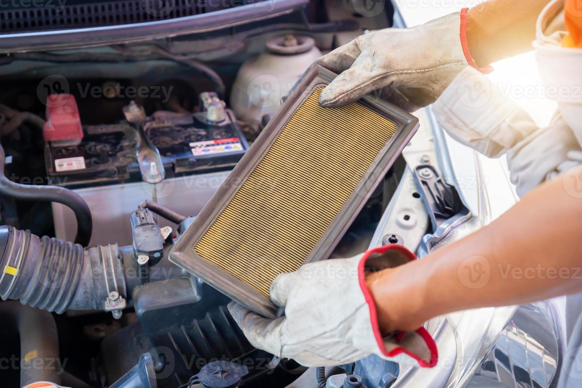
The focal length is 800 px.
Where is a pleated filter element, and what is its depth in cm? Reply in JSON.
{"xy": [293, 192], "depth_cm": 77.0}
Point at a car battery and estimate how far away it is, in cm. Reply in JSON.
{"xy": [162, 133], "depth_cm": 102.7}
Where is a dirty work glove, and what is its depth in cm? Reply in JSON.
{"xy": [333, 314], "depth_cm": 66.4}
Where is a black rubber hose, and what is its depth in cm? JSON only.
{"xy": [163, 212], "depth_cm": 89.8}
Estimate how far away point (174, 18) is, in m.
1.057
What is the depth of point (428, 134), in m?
0.974
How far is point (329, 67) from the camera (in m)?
0.859
